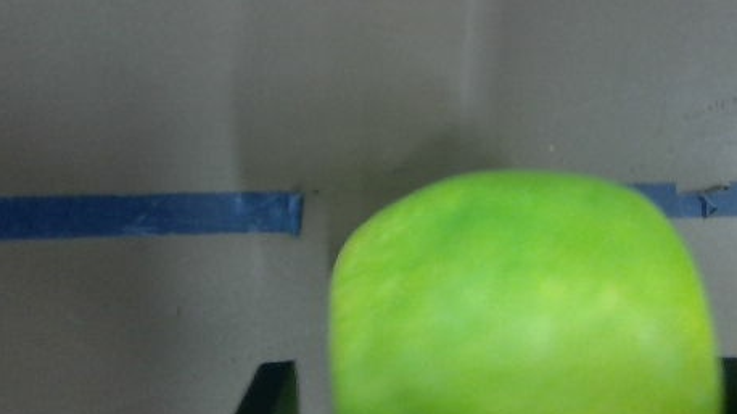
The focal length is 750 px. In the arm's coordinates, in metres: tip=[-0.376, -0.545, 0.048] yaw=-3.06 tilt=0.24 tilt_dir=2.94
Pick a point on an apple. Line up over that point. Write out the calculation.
Apple: at (525, 350)
Where the gripper would land: (496, 383)
Gap right in the picture ≈ 0.001 m
Gap up in the picture ≈ 0.015 m
Picture right, in the arm's axes = (cos(yaw), sin(yaw)) = (cos(-3.06), sin(-3.06)) = (-0.997, -0.082)
Picture up, in the arm's axes = (-sin(yaw), cos(yaw)) = (0.082, -0.997)
Move = gap right * picture right + gap up * picture up = 0.001 * (-0.997, -0.082) + 0.015 * (0.082, -0.997) = (0.000, -0.015) m
Target = tip + move = (-0.376, -0.545) + (0.000, -0.015) = (-0.376, -0.560) m
Length of the move = sqrt(0.000^2 + (-0.015)^2) = 0.015 m
Lined up already (within 0.02 m)? 0.015 < 0.02, so yes
